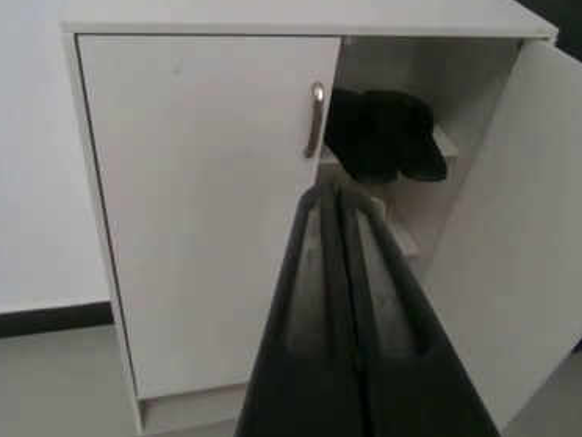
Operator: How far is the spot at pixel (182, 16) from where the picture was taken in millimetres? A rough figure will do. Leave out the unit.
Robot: 502
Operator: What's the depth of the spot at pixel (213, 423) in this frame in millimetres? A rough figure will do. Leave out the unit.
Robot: 1094
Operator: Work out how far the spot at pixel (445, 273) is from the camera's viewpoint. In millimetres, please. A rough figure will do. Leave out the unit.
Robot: 924
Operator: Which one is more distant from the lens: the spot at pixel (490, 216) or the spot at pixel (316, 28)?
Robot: spot at pixel (490, 216)
